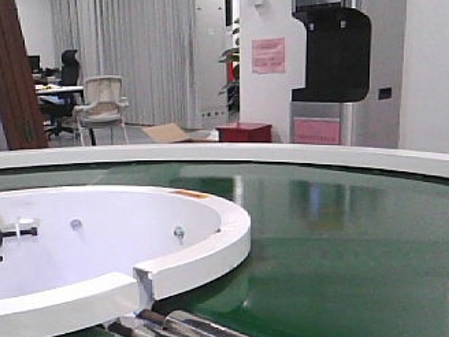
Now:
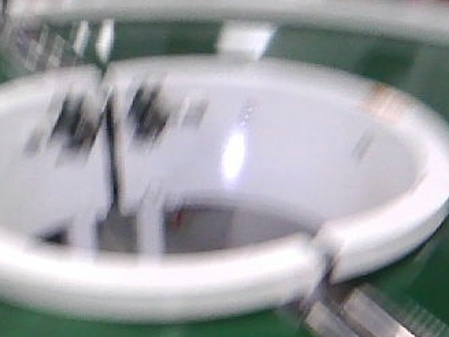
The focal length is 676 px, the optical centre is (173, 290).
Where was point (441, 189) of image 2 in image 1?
[238, 231]
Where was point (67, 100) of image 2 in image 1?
out of view
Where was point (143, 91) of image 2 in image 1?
out of view
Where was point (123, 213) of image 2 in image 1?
out of view
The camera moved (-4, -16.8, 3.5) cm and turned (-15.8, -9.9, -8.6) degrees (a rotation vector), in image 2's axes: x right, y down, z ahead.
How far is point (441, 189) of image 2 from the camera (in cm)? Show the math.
Match in image 1: (238, 231)
Lens distortion: small
Without the rotation = (238, 231) rotated by (15.8, 9.9, 8.6) degrees = (392, 49)
Shift in y = 49 - 189 = -140 px
Pixels from centre = 49 - 290 = -241 px
Depth = (focal length * move down - pixels from centre * move ahead) / shift = (676 * (-16.8) - (-241) * 3.5) / (-140) = (-11356.8 - (-843.5)) / (-140) = -10513.3 / (-140) = 75.1 cm
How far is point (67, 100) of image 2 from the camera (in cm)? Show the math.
Match in image 1: out of view, so can't triangulate
Estimated depth ~ 98.2 cm
